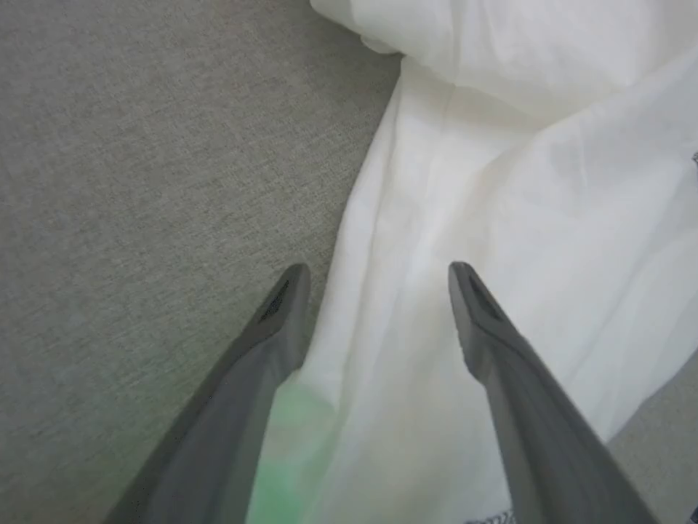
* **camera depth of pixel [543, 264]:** 13 cm
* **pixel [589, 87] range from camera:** 14 cm
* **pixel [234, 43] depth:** 14 cm
